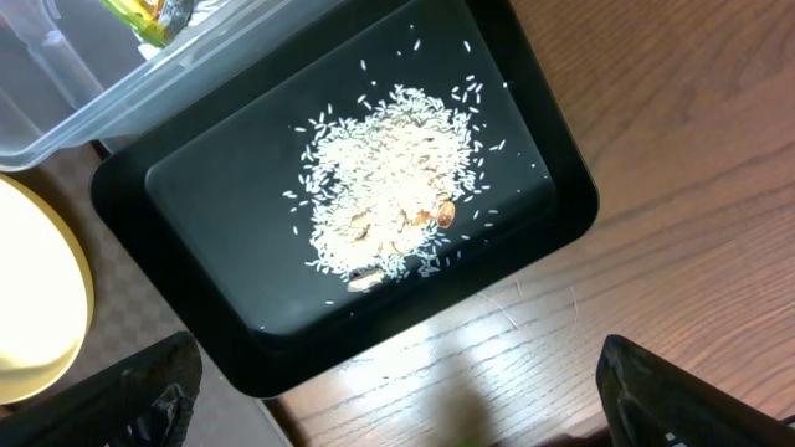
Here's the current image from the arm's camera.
What's the left-right separation from the fingertips to the yellow plate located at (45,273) (inches)? A rough figure will do.
left by 10
you're the gripper. is the black tray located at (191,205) less than 7in from your fingertips? Answer yes or no.
No
Guess how far the yellow plate is from the lens. I need it in inches. A rough figure will do.
12
